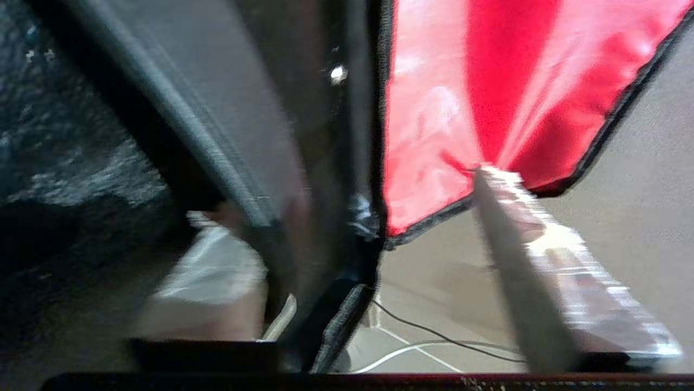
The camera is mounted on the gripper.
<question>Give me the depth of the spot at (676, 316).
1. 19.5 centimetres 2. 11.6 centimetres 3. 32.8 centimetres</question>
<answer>3.</answer>
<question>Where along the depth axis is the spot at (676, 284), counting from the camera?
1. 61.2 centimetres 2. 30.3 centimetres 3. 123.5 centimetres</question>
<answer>2.</answer>
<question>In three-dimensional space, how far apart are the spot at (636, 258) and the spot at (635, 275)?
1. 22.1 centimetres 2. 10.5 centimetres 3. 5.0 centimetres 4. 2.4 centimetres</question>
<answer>4.</answer>
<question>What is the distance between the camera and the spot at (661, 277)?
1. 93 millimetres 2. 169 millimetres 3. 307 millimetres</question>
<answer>3.</answer>
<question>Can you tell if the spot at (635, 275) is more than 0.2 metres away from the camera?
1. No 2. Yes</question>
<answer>2.</answer>
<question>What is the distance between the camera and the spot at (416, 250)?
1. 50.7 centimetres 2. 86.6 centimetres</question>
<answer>1.</answer>
